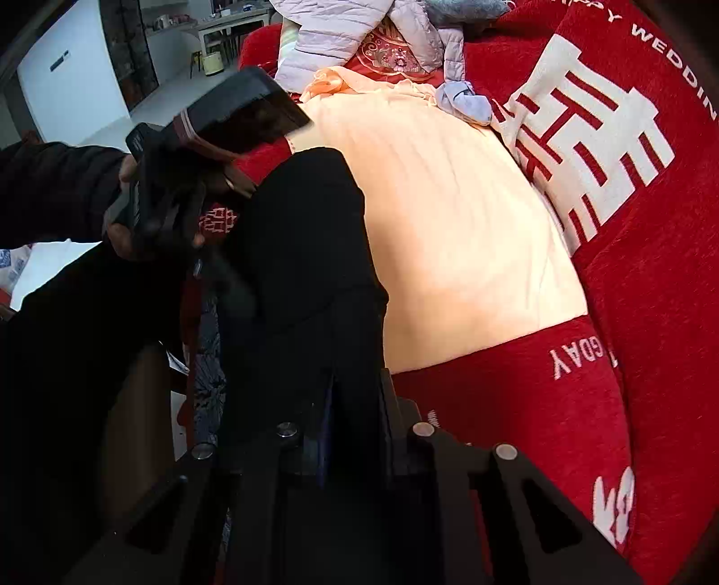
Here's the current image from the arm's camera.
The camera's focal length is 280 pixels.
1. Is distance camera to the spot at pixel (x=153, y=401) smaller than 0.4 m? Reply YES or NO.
YES.
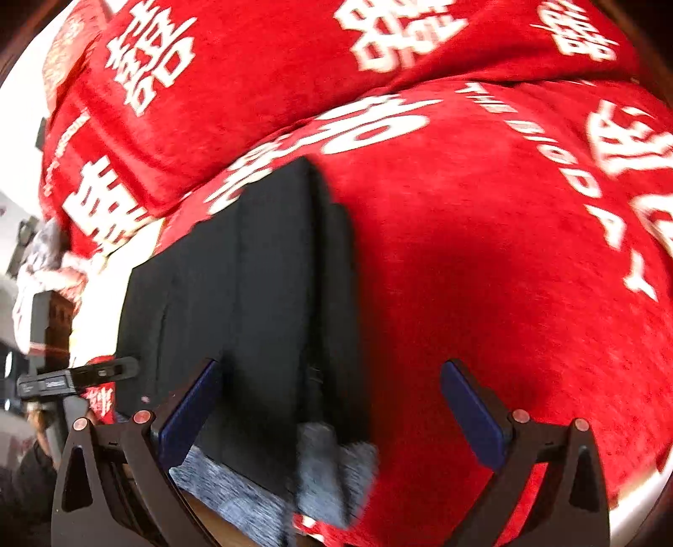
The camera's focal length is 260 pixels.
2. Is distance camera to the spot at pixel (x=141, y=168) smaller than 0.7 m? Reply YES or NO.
YES.
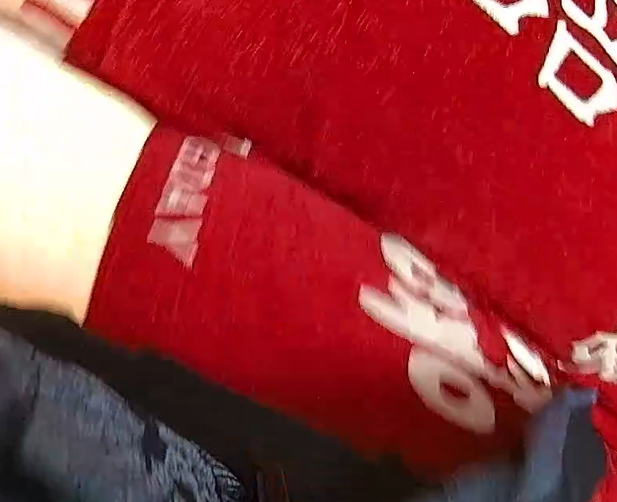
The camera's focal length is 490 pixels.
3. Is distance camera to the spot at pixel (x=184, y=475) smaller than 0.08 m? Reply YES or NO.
NO.
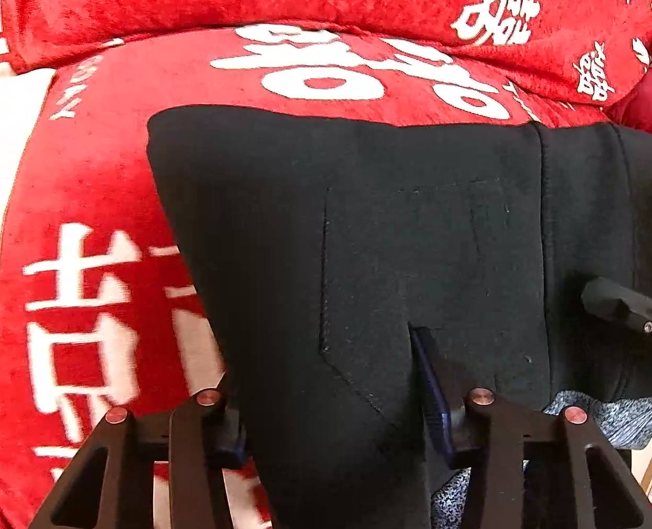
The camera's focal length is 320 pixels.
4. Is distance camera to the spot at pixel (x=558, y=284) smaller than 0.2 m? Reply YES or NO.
YES.
